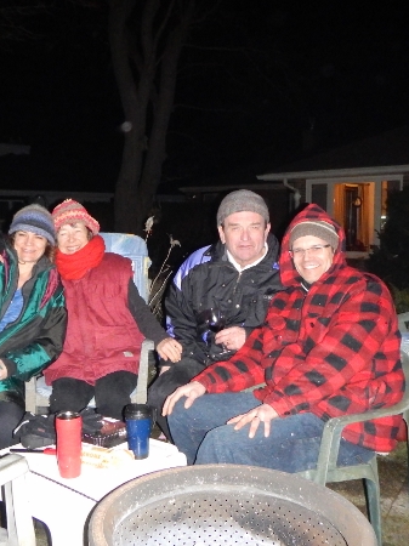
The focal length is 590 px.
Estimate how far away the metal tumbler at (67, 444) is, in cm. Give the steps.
Endpoints: (68, 411), (68, 478)
Physical size ≈ 19.6 cm
Apparent size = 478 - 411 = 67 px
Depth = focal length × physical size / apparent size = 590 × 19.6 / 67 = 172.6 cm
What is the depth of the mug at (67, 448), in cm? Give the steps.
Endpoints: (68, 411), (68, 478)
Physical size ≈ 19.6 cm
Apparent size = 478 - 411 = 67 px
Depth = focal length × physical size / apparent size = 590 × 19.6 / 67 = 172.6 cm
